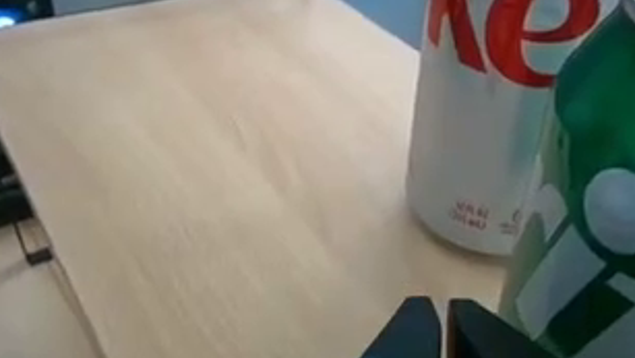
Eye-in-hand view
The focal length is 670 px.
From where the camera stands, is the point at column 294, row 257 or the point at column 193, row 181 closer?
the point at column 294, row 257

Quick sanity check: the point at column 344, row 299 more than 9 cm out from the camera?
yes

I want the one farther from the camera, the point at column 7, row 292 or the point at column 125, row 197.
the point at column 7, row 292

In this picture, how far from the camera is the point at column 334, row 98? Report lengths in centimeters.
31.0 cm

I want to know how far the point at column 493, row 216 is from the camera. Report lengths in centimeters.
20.6 cm

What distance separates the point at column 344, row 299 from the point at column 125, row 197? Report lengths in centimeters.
9.2 cm

